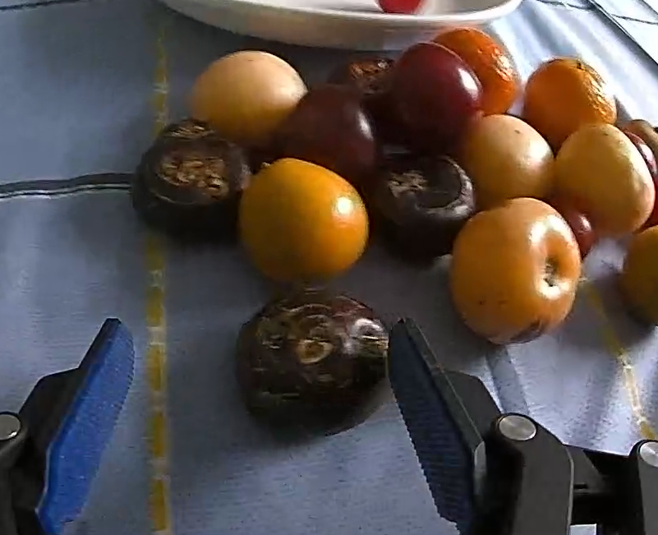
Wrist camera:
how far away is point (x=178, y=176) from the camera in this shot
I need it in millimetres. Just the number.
154
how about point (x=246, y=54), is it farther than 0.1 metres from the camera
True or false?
true
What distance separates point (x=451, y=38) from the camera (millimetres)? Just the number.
192
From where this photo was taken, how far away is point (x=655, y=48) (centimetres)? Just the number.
33.1
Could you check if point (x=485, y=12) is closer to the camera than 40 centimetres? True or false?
true
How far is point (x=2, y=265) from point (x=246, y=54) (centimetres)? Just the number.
12.0
